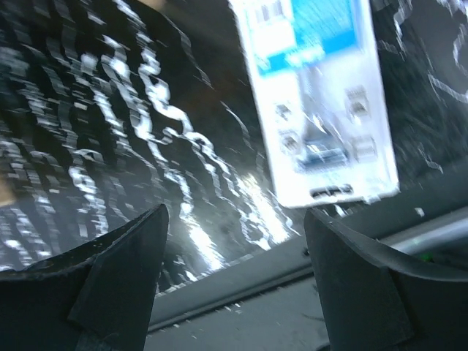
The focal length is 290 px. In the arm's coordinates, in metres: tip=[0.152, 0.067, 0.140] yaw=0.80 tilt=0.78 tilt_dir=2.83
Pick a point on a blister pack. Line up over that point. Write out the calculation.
Blister pack: pixel (311, 49)
Where the gripper would land: (291, 174)
Offset right in the picture ≈ 0.018 m
Offset up in the picture ≈ 0.104 m
Picture right, in the arm's axes = (cos(yaw), sin(yaw)) = (cos(0.80), sin(0.80)) = (0.697, 0.717)
Picture up, in the arm's axes = (-sin(yaw), cos(yaw)) = (-0.717, 0.697)
Move = offset right · picture right + offset up · picture up = 0.018 · (0.697, 0.717) + 0.104 · (-0.717, 0.697) = (-0.062, 0.085) m
Target = tip + move = (0.152, 0.067) + (-0.062, 0.085) = (0.090, 0.152) m
Length of the move = √((-0.062)² + 0.085²) = 0.105 m
Lined up before the move (within 0.02 m)? 0.105 ≥ 0.02, so no
